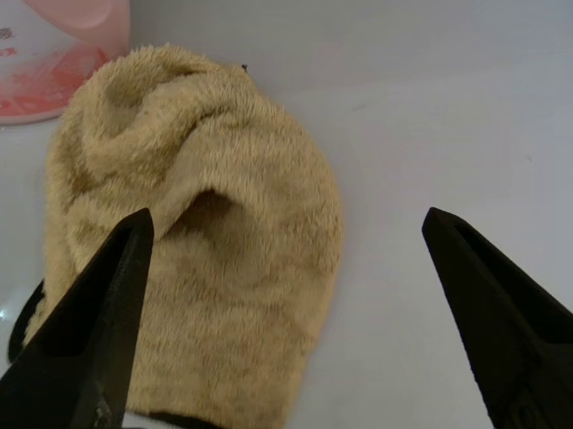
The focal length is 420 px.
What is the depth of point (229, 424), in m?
0.180
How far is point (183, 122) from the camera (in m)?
0.138
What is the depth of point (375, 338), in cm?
20.1
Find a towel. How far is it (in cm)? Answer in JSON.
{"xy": [177, 145], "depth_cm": 14.2}
